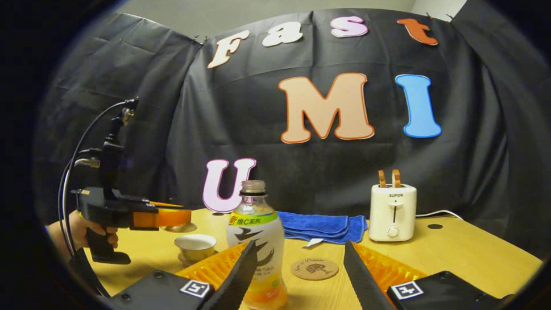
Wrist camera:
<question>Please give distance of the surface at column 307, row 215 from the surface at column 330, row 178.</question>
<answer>18.0cm.</answer>
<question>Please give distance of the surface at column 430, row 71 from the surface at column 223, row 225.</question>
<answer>107.3cm.</answer>
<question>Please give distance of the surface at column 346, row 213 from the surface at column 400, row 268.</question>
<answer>57.2cm.</answer>
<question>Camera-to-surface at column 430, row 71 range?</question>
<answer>46.8cm.</answer>
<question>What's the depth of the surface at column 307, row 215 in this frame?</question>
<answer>57.3cm.</answer>
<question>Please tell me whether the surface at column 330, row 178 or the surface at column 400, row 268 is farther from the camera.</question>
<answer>The surface at column 330, row 178.</answer>
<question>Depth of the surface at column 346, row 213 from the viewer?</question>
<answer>58.7cm.</answer>
